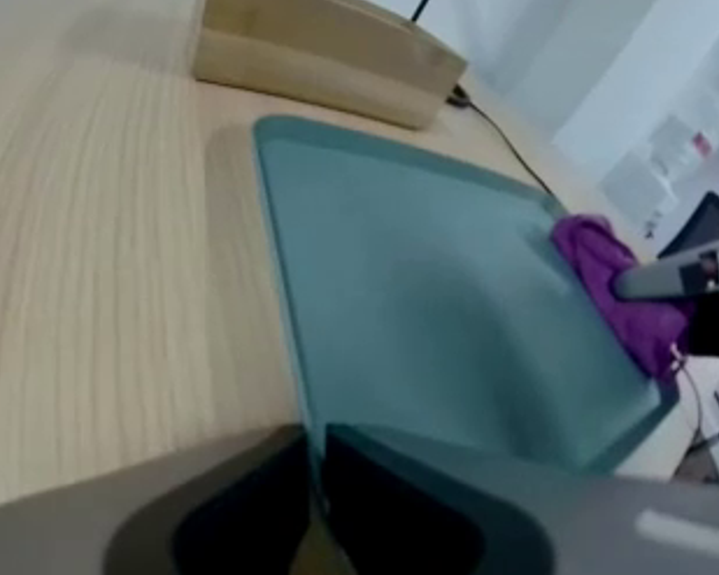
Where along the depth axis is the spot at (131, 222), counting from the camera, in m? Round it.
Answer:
I'd say 0.12 m.
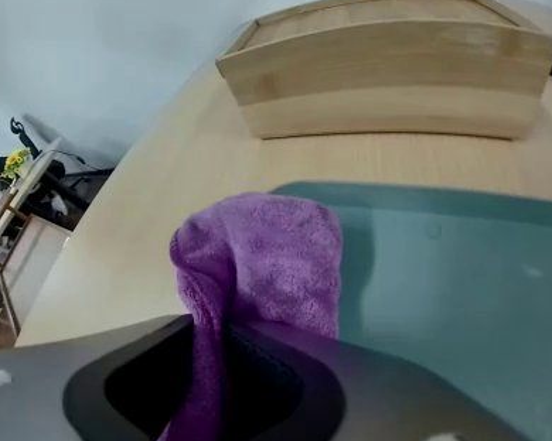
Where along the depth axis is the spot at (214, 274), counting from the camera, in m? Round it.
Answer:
I'd say 0.10 m.
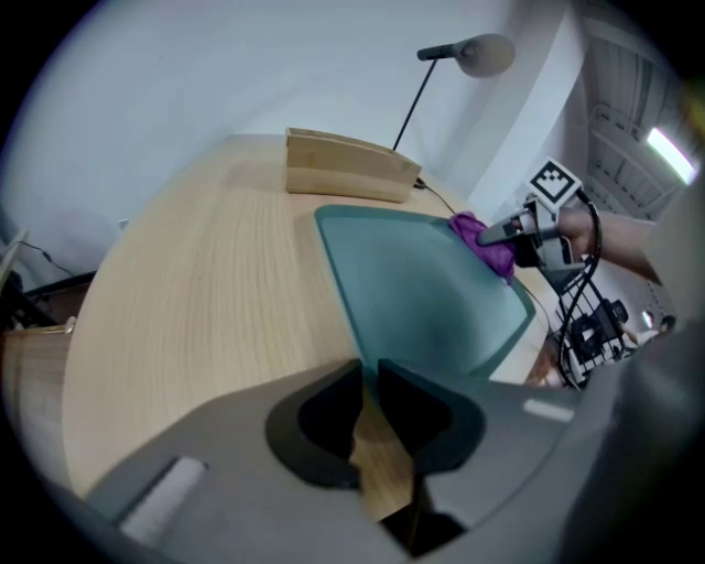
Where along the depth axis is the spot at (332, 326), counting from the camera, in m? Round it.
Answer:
I'd say 0.12 m.
